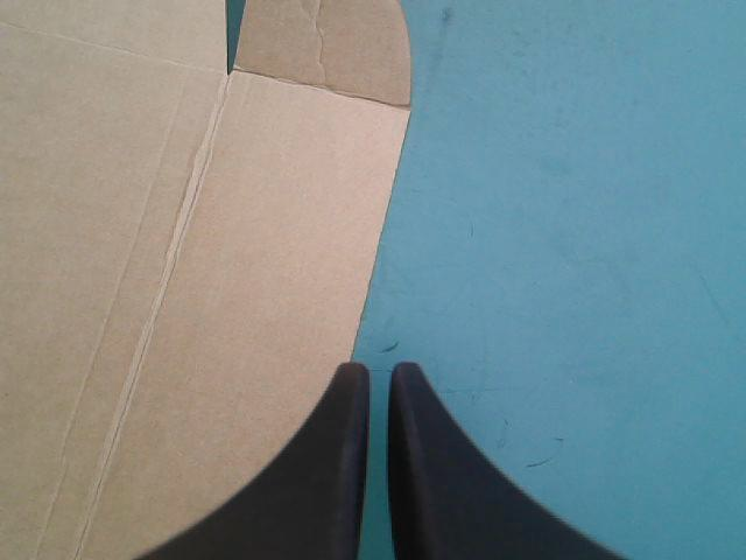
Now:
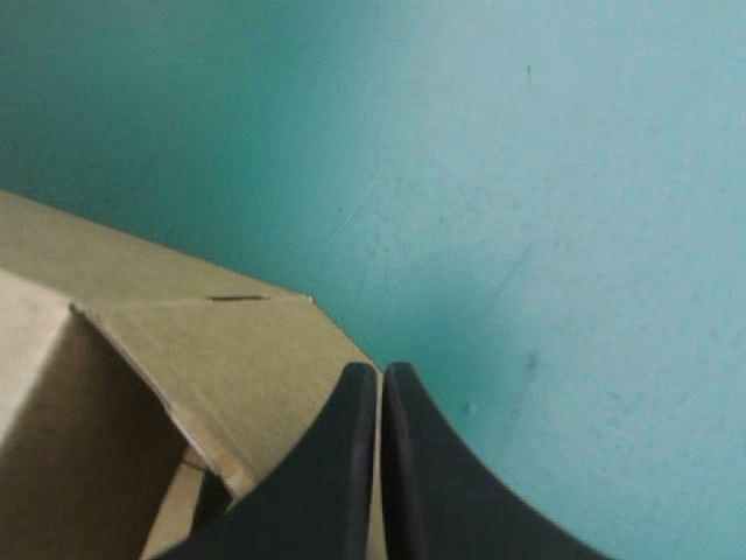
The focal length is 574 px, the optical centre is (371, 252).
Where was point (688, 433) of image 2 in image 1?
[577, 48]
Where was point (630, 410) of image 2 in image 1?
[528, 37]
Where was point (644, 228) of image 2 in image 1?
out of view
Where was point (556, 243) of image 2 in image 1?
out of view
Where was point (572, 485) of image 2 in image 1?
[490, 102]
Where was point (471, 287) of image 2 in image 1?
out of view
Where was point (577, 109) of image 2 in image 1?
out of view
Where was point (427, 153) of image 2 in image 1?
out of view
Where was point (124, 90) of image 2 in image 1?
out of view
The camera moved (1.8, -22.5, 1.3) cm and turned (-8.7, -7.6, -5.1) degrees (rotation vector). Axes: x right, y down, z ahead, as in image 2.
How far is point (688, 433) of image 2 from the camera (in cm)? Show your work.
Match in image 1: (577, 48)
Lens distortion: small
Without the rotation = (577, 48) rotated by (8.7, 7.6, 5.1) degrees = (711, -48)
Disparity in y = -48 - 433 = -481 px
Pixels from centre = -48 - 252 = -300 px
Depth = (focal length · move down - pixels from centre · move ahead) / disparity = (574 · (-22.5) - (-300) · 1.3) / (-481) = (-12915 - (-390)) / (-481) = -12525 / (-481) = 26.0 cm
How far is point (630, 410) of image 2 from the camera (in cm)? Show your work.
Match in image 1: (528, 37)
Lens distortion: small
Without the rotation = (528, 37) rotated by (8.7, 7.6, 5.1) degrees = (654, -63)
Disparity in y = -63 - 410 = -473 px
Pixels from centre = -63 - 252 = -315 px
Depth = (focal length · move down - pixels from centre · move ahead) / disparity = (574 · (-22.5) - (-315) · 1.3) / (-473) = (-12915 - (-409.5)) / (-473) = -12505.5 / (-473) = 26.4 cm
